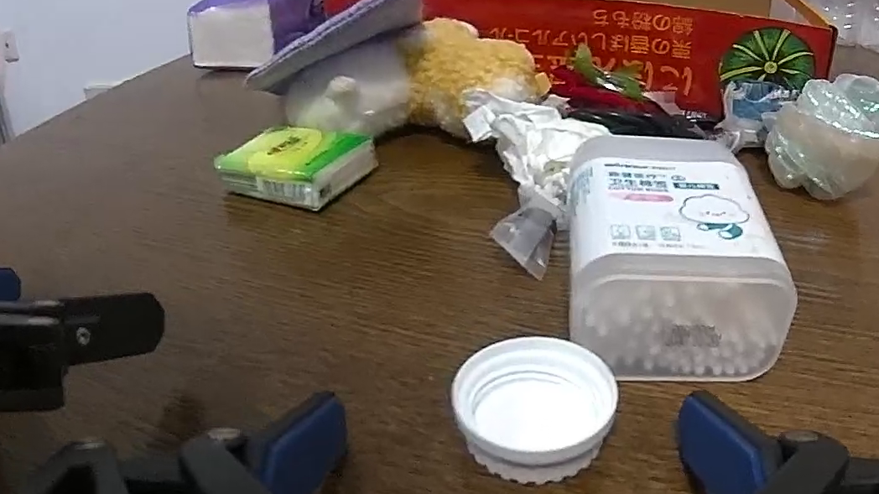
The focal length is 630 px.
Input: Which is narrower in reality: the white cap at [537, 402] or the white cotton bud box at [681, 280]?
A. the white cotton bud box
B. the white cap
Output: B. the white cap
Input: Toward the cardboard box at [681, 27] in the image: is the white cap at [537, 402] moved up or down?
A. up
B. down
Output: A. up
Input: which direction does the cardboard box at [681, 27] need to be dragged to reach the white cap at [537, 402], right or left?
A. right
B. left
Output: B. left
Input: In the picture, is the white cap at [537, 402] further left or further right than the white cotton bud box at [681, 280]?
A. right
B. left
Output: B. left
Input: Is the cardboard box at [681, 27] at a larger or smaller distance from the camera than the white cotton bud box at [681, 280]? Choose farther or closer.
A. closer
B. farther
Output: B. farther
